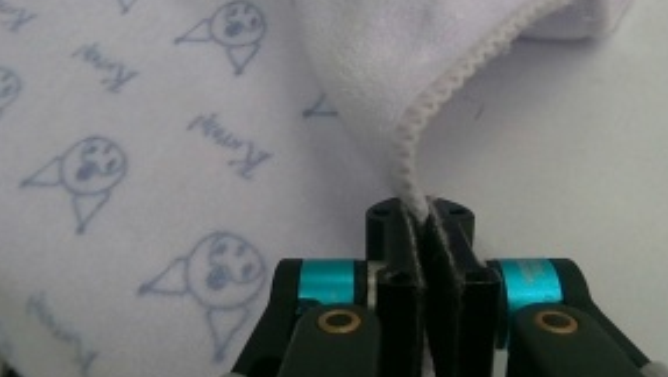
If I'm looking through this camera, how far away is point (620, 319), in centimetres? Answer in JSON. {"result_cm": 10.0}
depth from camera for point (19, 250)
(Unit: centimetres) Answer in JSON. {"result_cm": 13.5}
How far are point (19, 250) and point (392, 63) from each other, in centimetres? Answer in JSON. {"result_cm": 10.6}
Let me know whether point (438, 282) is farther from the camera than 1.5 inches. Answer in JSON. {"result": true}
